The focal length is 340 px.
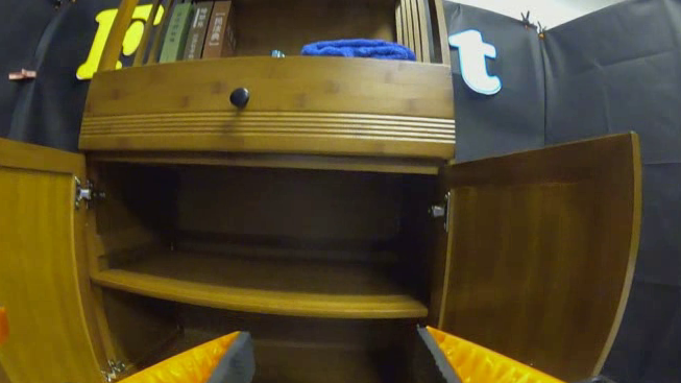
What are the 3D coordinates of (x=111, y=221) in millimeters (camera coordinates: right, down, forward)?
(-404, 64, 487)

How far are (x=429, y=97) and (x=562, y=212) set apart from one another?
26.4 centimetres

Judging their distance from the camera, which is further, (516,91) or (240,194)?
(516,91)

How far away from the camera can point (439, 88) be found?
0.418 meters

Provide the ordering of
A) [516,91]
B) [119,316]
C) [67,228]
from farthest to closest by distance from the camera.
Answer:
[516,91] > [119,316] > [67,228]

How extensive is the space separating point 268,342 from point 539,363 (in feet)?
2.480

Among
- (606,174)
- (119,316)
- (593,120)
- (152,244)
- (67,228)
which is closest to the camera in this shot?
(606,174)

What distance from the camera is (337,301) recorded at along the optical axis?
479 mm

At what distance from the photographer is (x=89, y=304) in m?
0.398

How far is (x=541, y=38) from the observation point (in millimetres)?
1063

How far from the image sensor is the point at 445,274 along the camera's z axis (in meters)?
0.397

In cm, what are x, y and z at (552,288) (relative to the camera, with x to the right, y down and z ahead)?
(16.5, 8.6, 21.3)

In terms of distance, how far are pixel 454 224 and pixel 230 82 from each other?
355mm

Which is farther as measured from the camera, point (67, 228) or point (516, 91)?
point (516, 91)

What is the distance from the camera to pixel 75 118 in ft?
2.429

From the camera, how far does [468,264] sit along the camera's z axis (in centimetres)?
35.0

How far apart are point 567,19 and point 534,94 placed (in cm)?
61.8

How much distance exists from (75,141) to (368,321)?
101.5 centimetres

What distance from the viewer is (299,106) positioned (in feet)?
1.333

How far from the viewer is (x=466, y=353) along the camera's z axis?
11.4cm

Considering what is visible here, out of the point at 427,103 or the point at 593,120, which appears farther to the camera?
the point at 593,120

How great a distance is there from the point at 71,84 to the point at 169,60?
1.675 feet

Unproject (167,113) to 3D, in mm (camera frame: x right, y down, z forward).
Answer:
(-234, -120, 397)
